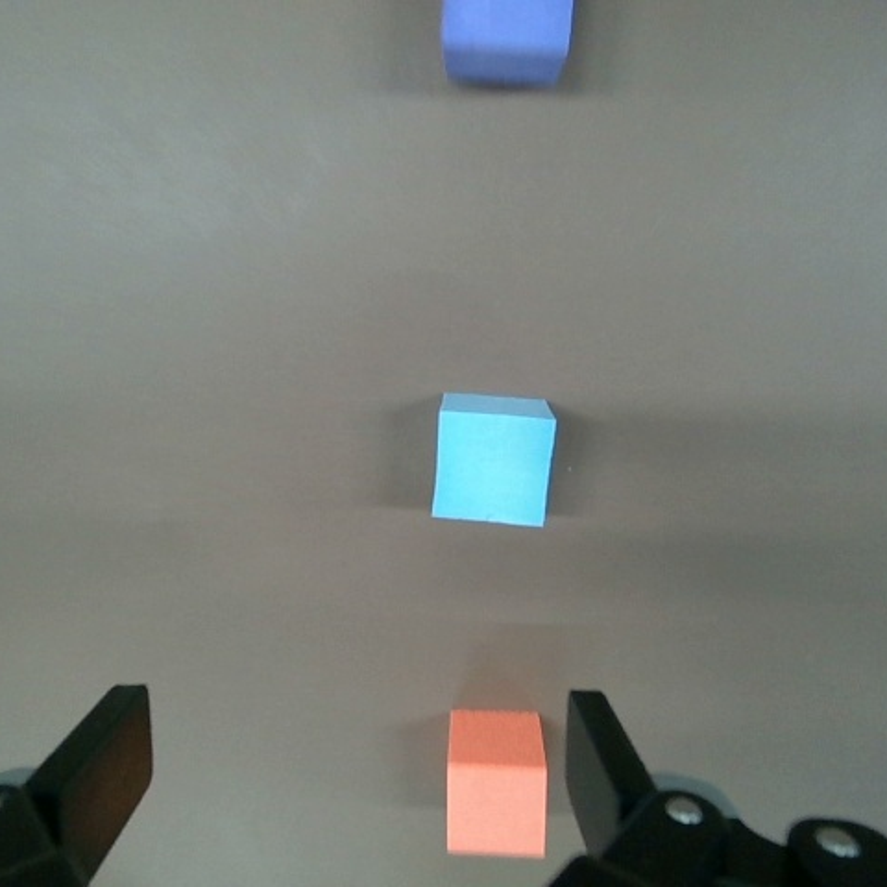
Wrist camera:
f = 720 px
L/R of the blue block at (496,41) w.r.t. gripper: Right
the blue block at (496,41) forward separation from the jaw tips along the gripper's axis: 19.3 cm
jaw alignment to the sky-blue block at (496,442): Right: 5.7 cm / up: 3.6 cm
Wrist image vertical direction from the gripper axis for the blue block at (496,41): Up
TCP approach offset of the sky-blue block at (496,442): 22.2 cm
